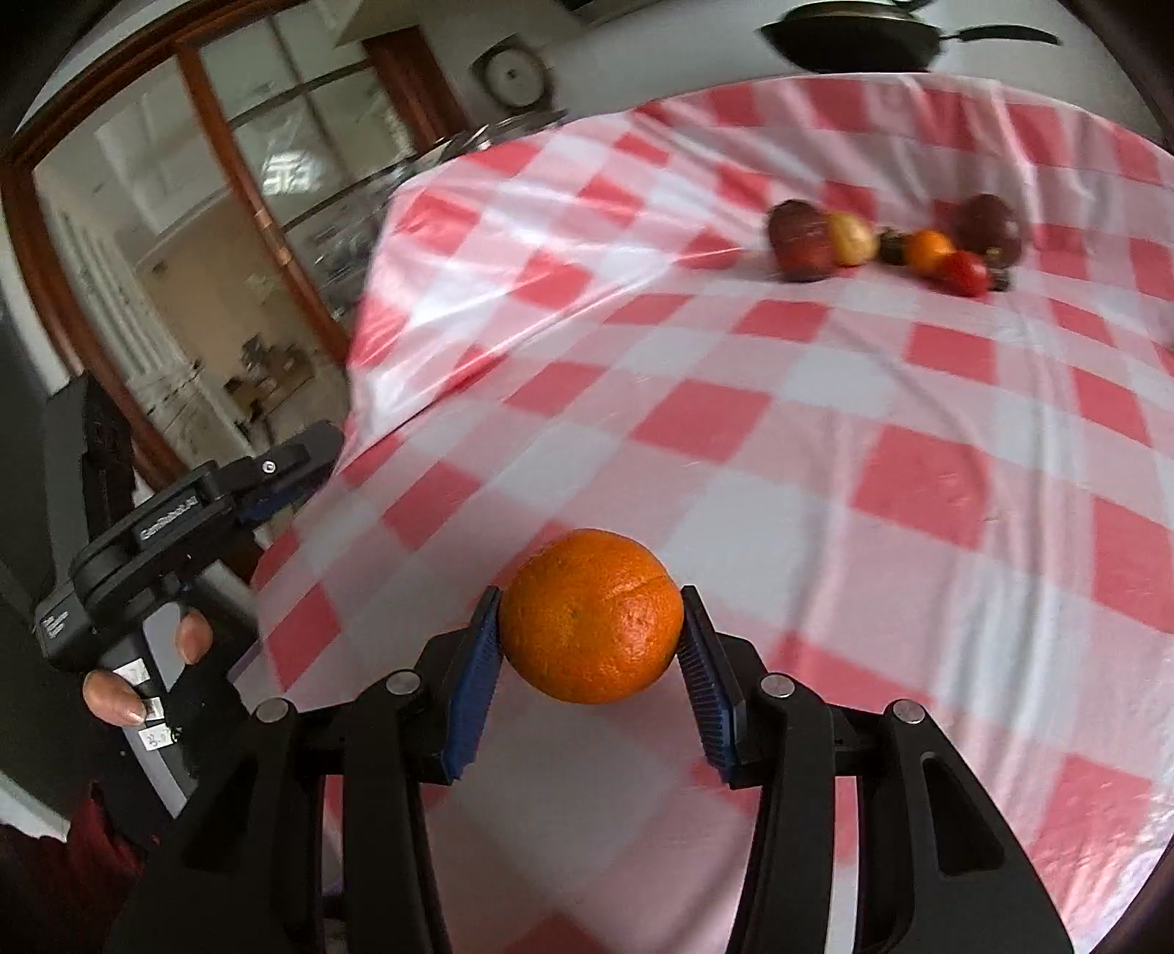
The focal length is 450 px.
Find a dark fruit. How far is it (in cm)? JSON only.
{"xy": [797, 227], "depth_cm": 25.9}
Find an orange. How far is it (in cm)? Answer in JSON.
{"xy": [593, 614], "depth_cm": 9.9}
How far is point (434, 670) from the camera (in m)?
0.09
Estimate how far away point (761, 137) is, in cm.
32.6
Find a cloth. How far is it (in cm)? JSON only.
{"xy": [919, 492], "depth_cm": 14.2}
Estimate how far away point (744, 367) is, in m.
0.24
